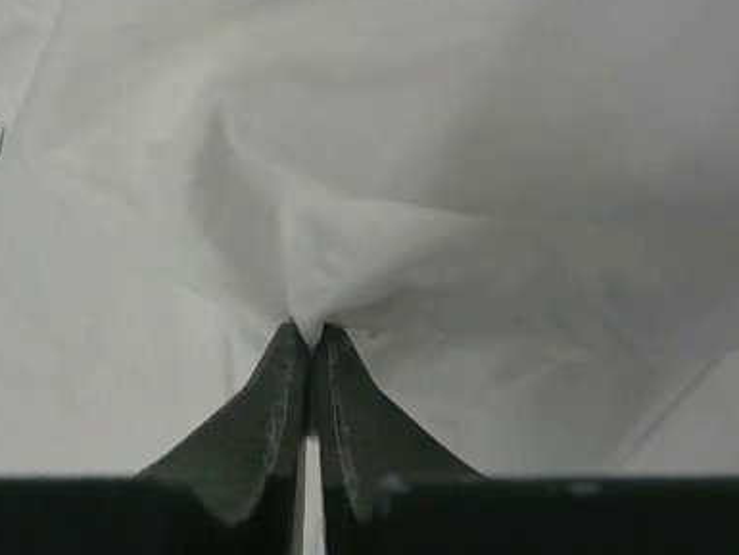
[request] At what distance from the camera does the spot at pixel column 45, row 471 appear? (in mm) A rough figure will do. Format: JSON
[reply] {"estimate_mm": 188}
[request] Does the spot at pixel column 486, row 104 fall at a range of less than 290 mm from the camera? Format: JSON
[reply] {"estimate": true}
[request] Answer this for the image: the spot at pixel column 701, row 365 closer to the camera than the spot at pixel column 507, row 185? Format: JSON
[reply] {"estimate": false}
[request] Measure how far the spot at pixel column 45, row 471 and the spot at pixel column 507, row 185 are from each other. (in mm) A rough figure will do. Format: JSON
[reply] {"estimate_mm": 138}
